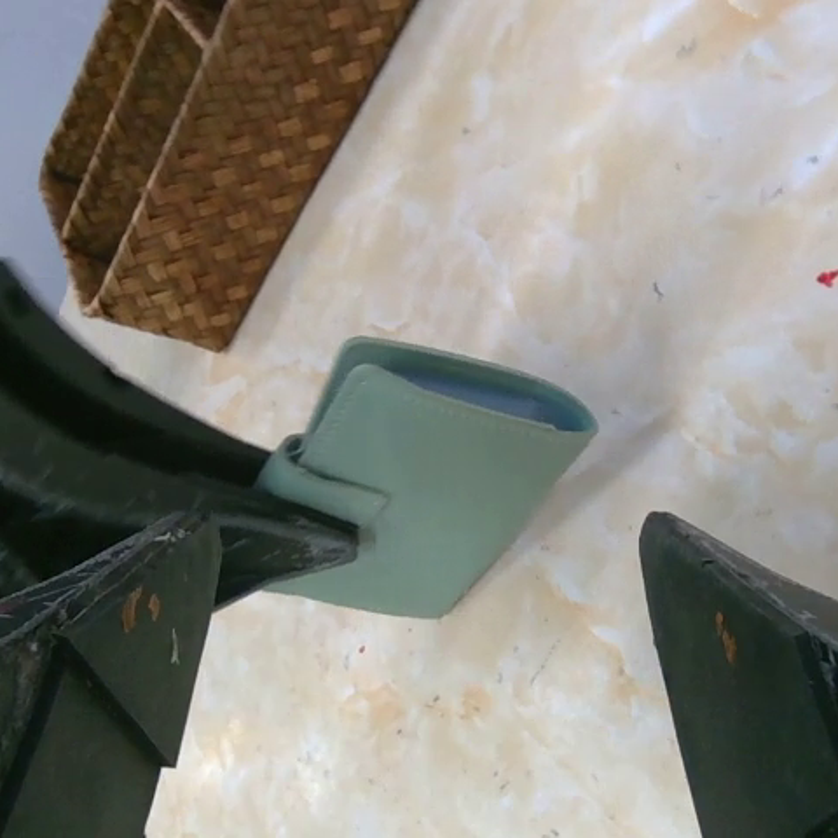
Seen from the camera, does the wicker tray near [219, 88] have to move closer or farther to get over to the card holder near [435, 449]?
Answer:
Closer
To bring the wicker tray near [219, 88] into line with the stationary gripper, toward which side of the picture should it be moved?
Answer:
Right
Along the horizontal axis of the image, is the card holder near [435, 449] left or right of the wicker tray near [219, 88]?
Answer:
Right
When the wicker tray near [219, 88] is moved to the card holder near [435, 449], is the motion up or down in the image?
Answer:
Down
